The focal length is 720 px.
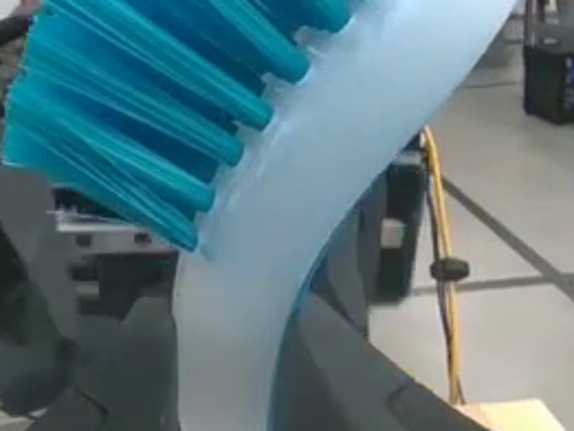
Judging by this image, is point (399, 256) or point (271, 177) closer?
point (271, 177)

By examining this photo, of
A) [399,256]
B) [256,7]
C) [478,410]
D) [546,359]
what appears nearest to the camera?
[256,7]

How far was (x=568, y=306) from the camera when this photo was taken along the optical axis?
287.5 cm

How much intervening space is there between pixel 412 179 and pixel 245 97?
0.637 ft

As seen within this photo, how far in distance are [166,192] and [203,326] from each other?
0.063 feet

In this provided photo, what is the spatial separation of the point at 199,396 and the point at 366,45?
50 mm

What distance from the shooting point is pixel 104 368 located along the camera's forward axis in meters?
0.077

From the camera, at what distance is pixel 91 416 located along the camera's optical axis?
65mm

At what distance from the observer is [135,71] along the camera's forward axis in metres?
0.083

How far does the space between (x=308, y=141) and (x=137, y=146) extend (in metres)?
0.021

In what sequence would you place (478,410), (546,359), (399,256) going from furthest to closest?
(546,359) > (478,410) > (399,256)

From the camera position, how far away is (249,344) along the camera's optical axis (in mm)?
96

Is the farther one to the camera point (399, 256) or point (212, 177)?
point (399, 256)

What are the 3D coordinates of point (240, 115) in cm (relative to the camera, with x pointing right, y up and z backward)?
(-0.6, 1.2, -8.7)

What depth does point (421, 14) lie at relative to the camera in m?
0.086

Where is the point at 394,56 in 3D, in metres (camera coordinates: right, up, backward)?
(0.012, 0.018, -0.086)

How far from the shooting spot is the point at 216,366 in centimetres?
9.6

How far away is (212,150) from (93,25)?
0.83 inches

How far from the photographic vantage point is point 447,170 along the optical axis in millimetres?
4432

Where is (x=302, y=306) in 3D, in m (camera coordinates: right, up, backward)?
(0.002, -0.012, -0.098)

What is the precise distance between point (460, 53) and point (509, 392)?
2.456 metres

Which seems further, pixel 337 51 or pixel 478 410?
pixel 478 410

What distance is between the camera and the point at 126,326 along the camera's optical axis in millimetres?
89
